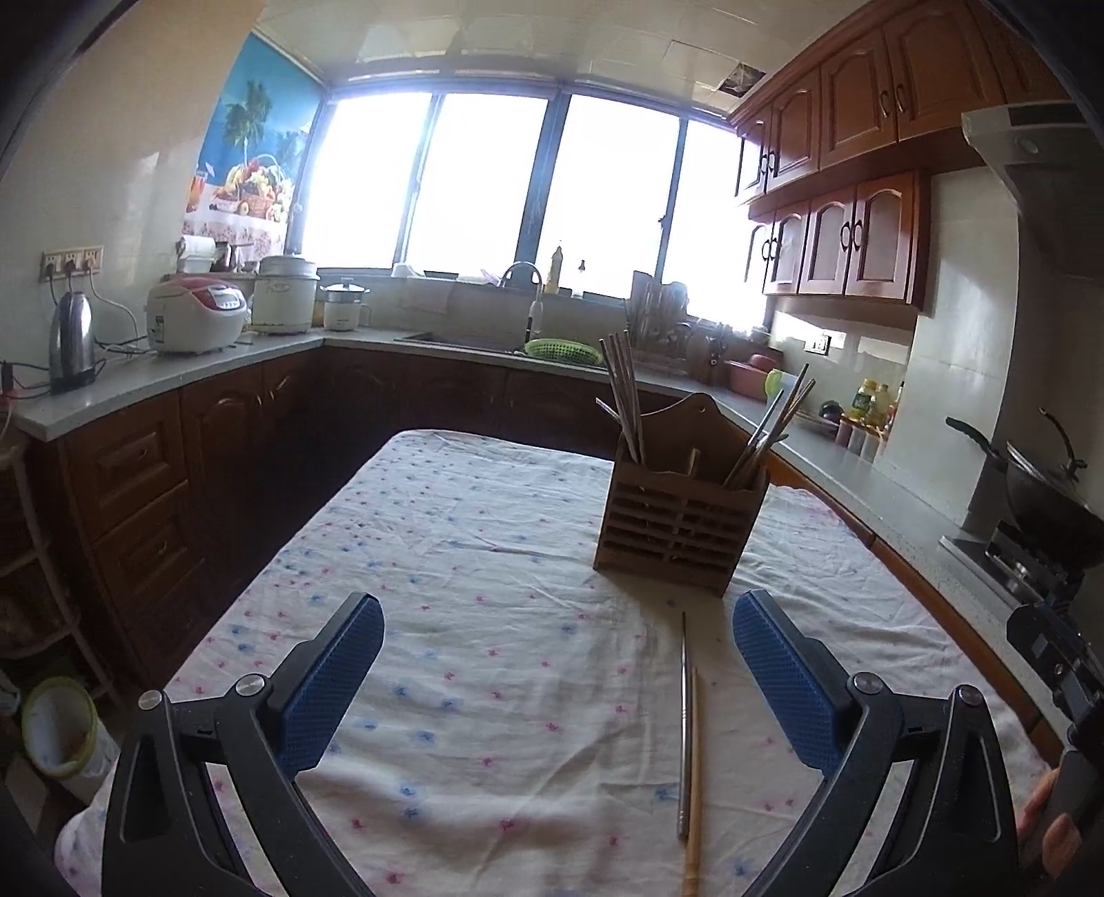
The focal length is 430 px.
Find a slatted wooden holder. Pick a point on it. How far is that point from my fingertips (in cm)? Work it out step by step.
Where the fingertips would meet: pixel (558, 583), depth ≈ 13.1 cm
Slatted wooden holder: pixel (680, 515), depth ≈ 38.1 cm
Forward = object depth − fingertip depth = 38.1 − 13.1 = 25.0 cm
Right of the fingertips ≈ 11.3 cm
Down from the fingertips ≈ 0.5 cm
Total distance = √(forward² + right² + down²) = √(25.0² + 11.3² + 0.5²) = 27.4 cm
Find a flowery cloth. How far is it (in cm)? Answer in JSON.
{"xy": [484, 553], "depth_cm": 40.4}
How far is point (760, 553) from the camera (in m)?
0.495
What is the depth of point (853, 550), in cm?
54.0
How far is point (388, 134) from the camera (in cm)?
159.7
